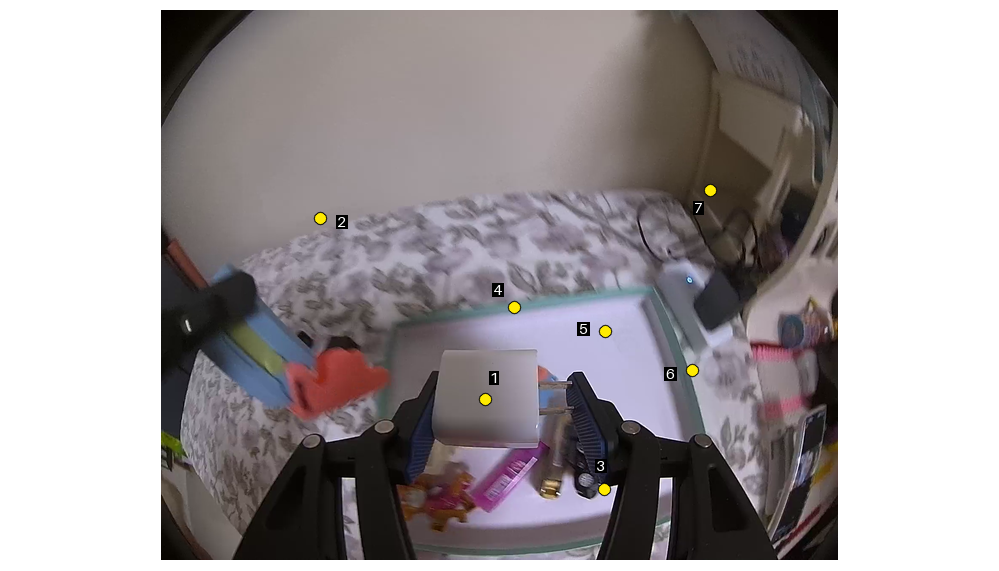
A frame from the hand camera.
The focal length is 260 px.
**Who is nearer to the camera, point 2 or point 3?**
Point 3.

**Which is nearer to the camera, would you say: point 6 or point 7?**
Point 6.

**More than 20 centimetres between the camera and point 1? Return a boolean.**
False

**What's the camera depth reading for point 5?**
26.0 centimetres.

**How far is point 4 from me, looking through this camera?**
26.5 centimetres.

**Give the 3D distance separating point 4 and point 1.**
17.5 centimetres.

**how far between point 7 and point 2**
87.9 centimetres.

